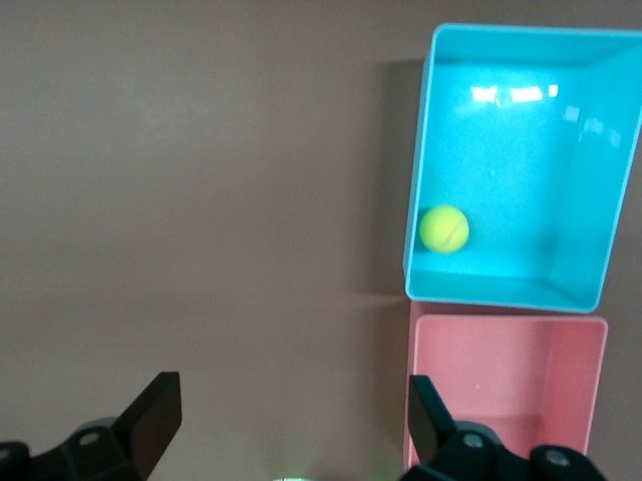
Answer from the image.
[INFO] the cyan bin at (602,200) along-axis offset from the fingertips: 28 cm.
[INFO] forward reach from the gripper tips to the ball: 33 cm.
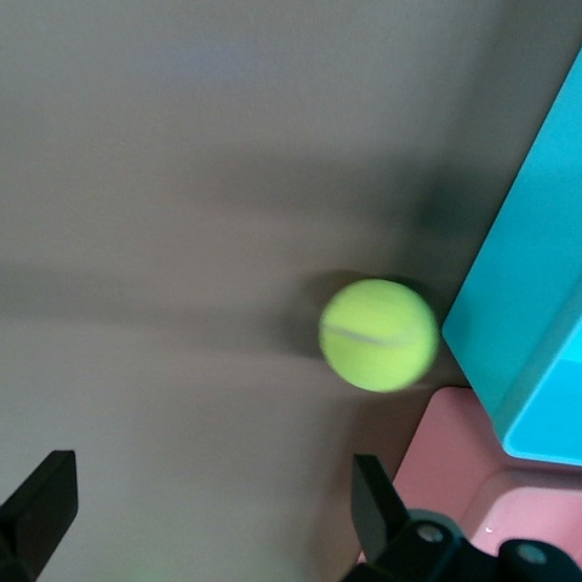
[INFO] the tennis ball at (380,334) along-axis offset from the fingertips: 9 cm.
